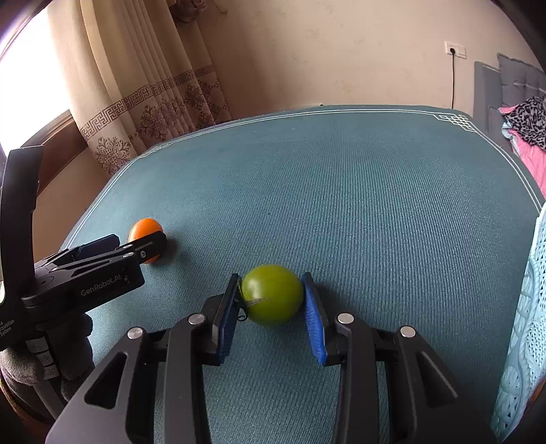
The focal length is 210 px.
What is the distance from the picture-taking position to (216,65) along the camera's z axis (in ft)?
3.250

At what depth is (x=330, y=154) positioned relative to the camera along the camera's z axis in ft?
0.730

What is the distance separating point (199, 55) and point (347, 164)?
4.072 ft

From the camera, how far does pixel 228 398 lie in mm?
89

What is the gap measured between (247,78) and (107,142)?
955 millimetres

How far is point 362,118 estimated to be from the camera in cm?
27.5

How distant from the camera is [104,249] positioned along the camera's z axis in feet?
0.564

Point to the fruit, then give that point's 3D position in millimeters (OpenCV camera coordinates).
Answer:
(273, 294), at (1, 33, 97)

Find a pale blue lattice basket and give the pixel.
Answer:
(522, 324)

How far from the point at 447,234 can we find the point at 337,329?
0.395 feet

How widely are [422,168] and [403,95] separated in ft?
4.011

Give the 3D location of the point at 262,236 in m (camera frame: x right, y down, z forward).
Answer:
(-0.007, 0.009, 0.165)

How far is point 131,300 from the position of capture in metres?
0.153

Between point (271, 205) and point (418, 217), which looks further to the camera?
point (271, 205)

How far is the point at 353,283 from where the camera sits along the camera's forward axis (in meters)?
0.120

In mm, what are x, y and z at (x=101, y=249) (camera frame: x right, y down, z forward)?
(-180, 25, 167)

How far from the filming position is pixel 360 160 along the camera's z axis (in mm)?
201

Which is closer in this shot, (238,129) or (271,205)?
(271,205)

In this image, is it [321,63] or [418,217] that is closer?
[418,217]
